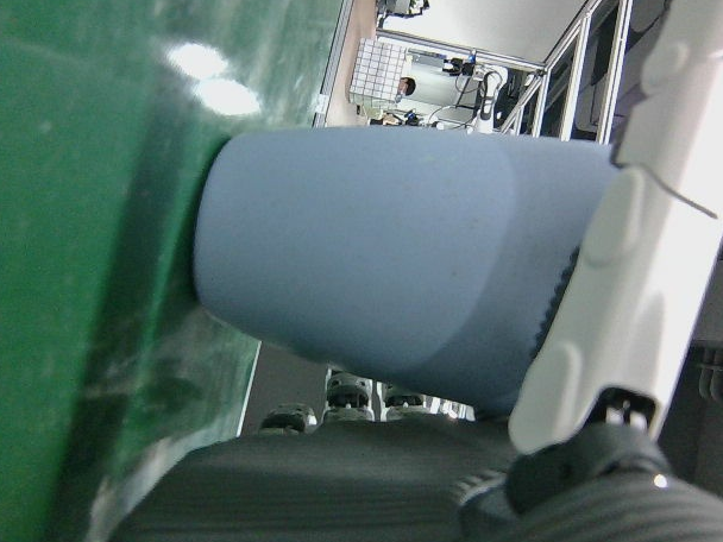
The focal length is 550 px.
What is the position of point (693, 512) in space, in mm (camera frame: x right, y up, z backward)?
(54, -39, -88)

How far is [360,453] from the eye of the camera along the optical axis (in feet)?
0.428

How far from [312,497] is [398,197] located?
15.3 centimetres

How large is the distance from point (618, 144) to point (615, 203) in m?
0.023

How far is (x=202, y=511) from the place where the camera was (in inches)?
4.40

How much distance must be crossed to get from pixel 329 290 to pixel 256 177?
0.061 m

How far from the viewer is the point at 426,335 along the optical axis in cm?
24.7

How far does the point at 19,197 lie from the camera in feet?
0.411

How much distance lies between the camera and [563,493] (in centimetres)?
9.8

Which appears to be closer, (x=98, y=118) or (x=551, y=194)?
(x=98, y=118)

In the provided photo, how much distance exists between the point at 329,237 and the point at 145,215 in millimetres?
80

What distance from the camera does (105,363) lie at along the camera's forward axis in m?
0.185

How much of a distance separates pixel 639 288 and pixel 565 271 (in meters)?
0.032

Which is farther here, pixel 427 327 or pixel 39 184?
pixel 427 327

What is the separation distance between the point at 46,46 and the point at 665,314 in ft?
0.477

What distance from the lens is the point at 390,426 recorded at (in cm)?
15.2

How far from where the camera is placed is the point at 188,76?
197mm

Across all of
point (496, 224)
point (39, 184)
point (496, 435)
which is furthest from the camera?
point (496, 224)

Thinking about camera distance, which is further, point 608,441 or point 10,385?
point 10,385

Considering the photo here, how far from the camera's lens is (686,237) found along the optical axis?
11.7cm

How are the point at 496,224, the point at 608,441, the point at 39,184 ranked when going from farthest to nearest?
1. the point at 496,224
2. the point at 39,184
3. the point at 608,441

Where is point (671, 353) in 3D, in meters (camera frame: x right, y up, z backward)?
(0.064, -0.017, -0.114)

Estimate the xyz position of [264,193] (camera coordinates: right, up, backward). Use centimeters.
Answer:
(-4.3, 3.5, -24.8)
